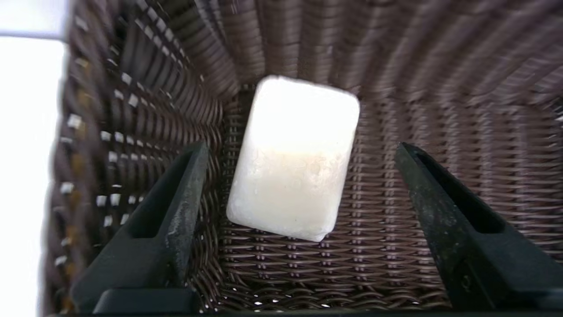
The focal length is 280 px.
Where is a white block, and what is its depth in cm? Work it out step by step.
Location: (292, 158)
Edge pixels: (276, 233), (311, 83)
Span in pixels = sqrt((311 - 276)^2 + (233 - 83)^2) = 154 px
True span: about 8.6 cm
Distance from the camera = focal length * true span / span in pixels = 280 * 8.6 / 154 = 15.6 cm
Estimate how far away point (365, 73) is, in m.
0.172
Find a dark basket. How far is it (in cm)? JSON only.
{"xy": [440, 87], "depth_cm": 18.1}
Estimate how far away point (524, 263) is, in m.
0.068
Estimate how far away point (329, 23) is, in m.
0.136
